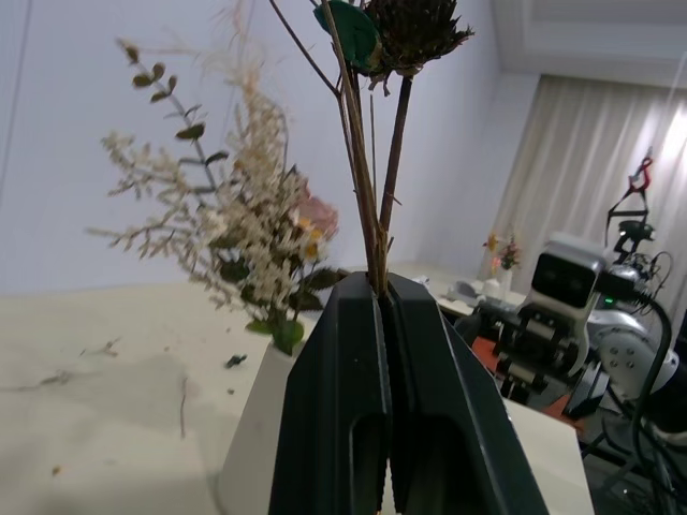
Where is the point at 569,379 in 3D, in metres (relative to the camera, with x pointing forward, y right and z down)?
(0.313, 0.169, 0.089)

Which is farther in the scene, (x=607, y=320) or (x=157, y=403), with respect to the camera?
(x=157, y=403)

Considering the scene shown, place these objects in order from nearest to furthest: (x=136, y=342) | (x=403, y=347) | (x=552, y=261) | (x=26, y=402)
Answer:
(x=403, y=347) → (x=552, y=261) → (x=26, y=402) → (x=136, y=342)

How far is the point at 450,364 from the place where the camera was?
6.5 cm

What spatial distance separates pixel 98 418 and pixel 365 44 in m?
0.456

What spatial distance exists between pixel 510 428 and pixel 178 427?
0.452 m

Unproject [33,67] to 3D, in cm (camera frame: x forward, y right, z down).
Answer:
(53.8, -39.9, -25.0)

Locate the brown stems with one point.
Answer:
(371,216)

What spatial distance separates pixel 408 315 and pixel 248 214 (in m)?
0.217

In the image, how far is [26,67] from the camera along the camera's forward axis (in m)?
0.532

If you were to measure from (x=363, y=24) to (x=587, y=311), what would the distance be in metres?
0.279

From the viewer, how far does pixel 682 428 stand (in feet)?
1.155

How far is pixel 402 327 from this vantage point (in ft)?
0.232

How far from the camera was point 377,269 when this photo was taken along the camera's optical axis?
8.5 centimetres

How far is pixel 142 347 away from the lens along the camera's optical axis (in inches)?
22.60

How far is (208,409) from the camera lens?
1.582ft

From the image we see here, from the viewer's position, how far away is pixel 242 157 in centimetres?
28.7
